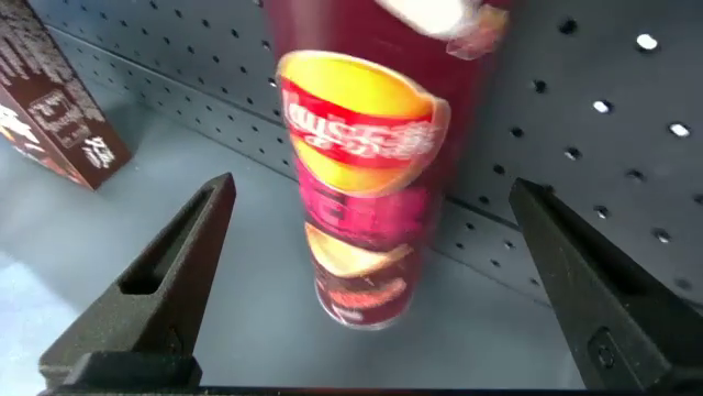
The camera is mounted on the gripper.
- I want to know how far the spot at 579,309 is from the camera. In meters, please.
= 0.084
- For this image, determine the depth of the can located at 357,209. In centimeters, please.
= 13.1
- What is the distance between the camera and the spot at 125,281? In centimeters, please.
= 7.6
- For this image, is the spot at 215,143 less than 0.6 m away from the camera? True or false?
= true
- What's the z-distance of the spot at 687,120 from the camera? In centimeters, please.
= 12.2
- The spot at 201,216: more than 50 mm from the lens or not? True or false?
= true
